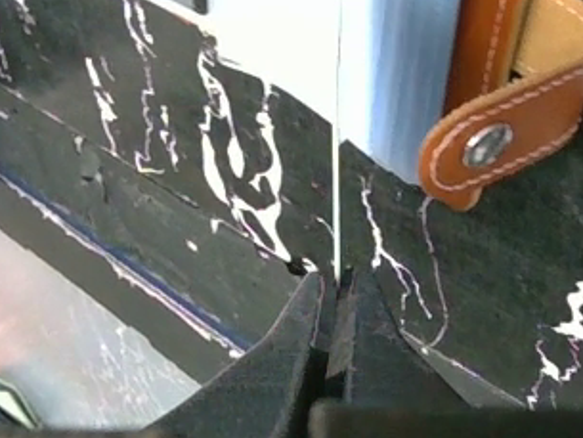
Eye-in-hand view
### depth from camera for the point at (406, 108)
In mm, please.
182 millimeters

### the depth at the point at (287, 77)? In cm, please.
20.6 centimeters

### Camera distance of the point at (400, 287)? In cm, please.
23.9 centimeters

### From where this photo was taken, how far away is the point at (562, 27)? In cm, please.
14.8 centimeters

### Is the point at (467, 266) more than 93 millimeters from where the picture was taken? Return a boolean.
true

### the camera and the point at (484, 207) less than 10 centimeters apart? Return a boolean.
false

